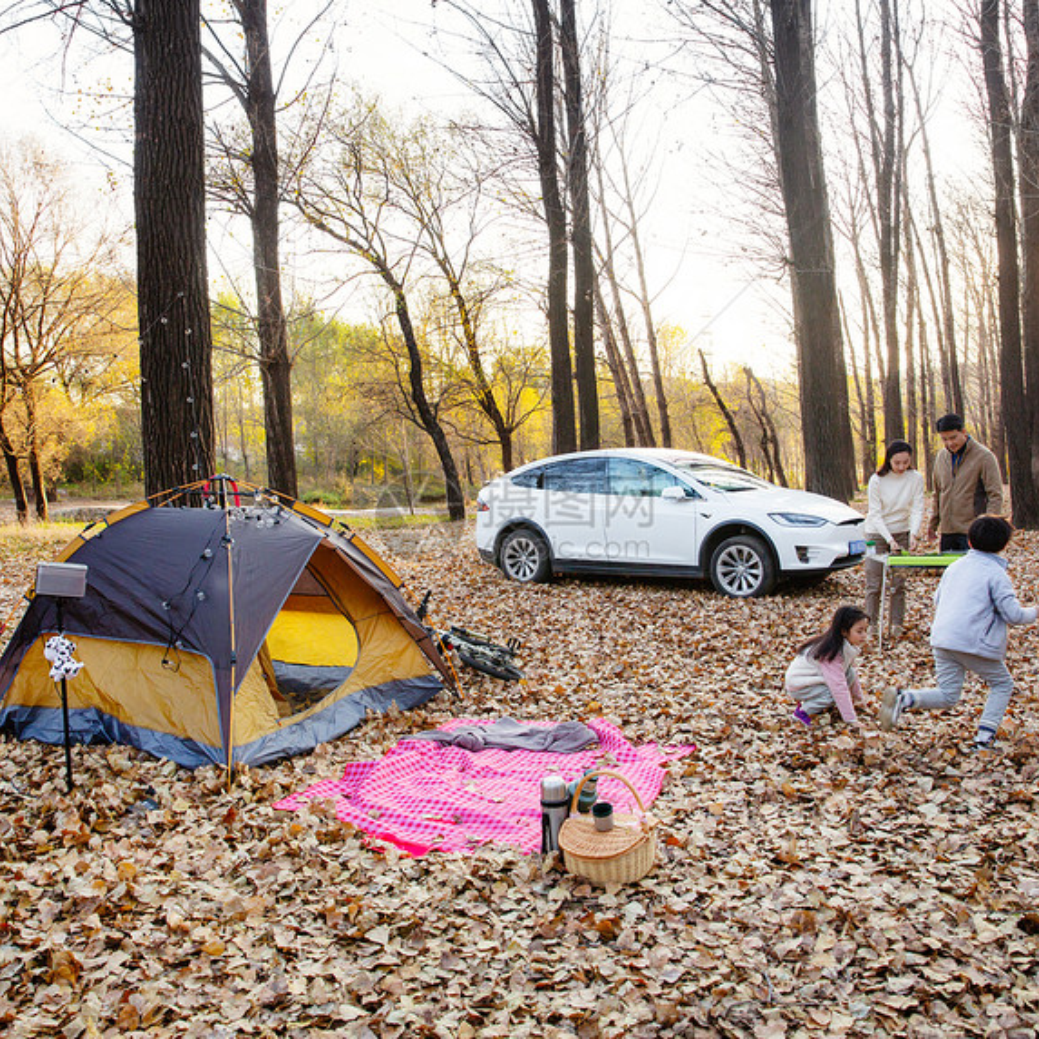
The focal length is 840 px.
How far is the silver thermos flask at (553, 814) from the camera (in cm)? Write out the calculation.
Opposite edges: (555, 775), (555, 852)
Actual span ≈ 36.3 cm
Span in the image = 852 - 775 = 77 px
Depth = focal length · actual span / span in the image = 840 · 36.3 / 77 = 396.0 cm
